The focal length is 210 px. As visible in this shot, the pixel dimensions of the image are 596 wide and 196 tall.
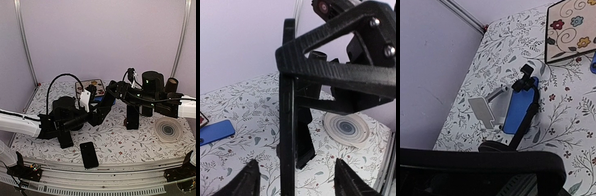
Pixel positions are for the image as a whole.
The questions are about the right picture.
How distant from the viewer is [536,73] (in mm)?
513

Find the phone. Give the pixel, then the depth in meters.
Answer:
(517,112), 0.493 meters

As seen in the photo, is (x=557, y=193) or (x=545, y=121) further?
(x=545, y=121)

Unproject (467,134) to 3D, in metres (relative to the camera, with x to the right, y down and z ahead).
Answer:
(-0.089, 0.108, 0.594)

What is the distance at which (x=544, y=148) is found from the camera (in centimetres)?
40.4

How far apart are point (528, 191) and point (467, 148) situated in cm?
51.5

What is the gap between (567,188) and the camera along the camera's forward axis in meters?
0.33

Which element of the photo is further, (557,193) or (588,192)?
(588,192)

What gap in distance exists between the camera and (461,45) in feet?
2.70

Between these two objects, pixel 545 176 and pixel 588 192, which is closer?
pixel 545 176

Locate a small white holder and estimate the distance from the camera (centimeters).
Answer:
(482, 112), 49.4 centimeters

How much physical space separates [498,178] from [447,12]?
81.9 cm

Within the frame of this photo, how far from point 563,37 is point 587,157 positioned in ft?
0.96

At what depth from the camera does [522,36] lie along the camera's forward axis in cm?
62.7

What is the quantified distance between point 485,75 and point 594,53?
0.37 m

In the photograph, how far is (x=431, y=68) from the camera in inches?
29.25

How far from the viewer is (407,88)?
0.68m

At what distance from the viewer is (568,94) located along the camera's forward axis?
0.42m

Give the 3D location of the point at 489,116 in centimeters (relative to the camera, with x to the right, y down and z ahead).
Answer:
(-2.0, 4.3, 48.7)
